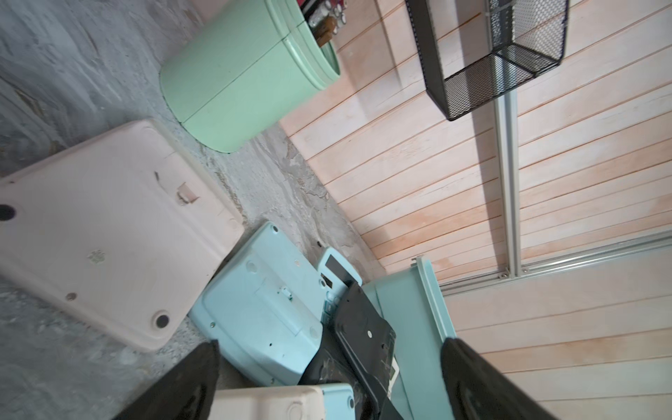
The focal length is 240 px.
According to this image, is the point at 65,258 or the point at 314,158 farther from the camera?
the point at 314,158

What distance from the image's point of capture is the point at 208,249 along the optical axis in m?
0.187

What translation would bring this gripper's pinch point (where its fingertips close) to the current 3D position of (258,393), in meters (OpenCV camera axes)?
(-0.049, 0.063, 0.065)

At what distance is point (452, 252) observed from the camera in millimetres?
765

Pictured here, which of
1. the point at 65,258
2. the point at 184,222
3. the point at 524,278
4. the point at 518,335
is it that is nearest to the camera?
the point at 65,258

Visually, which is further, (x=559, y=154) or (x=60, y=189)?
(x=559, y=154)

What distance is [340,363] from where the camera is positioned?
0.890 feet

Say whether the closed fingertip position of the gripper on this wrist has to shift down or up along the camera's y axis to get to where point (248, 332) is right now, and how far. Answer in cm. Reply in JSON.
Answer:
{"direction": "down", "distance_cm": 3.6}

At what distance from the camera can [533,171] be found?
0.550 meters

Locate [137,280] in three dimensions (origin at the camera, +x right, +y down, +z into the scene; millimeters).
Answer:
(-122, 39, 149)

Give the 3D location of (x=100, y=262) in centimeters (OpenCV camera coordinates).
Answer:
(-13.3, 2.6, 13.6)

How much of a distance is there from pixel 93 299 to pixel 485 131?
62.1cm

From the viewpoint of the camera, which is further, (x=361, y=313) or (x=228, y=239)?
(x=361, y=313)

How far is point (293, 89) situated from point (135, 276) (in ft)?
0.600

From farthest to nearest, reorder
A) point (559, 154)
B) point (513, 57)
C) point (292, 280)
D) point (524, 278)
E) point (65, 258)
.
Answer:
1. point (524, 278)
2. point (559, 154)
3. point (513, 57)
4. point (292, 280)
5. point (65, 258)

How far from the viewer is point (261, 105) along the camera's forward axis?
0.745ft

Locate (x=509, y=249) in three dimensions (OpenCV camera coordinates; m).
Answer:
(0.526, 0.094, 0.689)

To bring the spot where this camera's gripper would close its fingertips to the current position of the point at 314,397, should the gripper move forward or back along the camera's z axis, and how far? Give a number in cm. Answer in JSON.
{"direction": "forward", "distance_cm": 9.2}

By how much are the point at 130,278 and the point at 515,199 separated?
69.6cm

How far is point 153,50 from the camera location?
0.238m

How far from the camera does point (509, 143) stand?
1.510 feet

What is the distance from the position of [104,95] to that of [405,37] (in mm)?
404

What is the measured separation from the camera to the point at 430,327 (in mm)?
404

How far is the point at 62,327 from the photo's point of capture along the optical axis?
126mm

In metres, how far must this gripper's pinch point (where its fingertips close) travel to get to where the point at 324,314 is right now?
0.206

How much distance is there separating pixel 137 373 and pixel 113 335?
30 mm

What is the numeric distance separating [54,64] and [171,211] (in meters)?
0.121
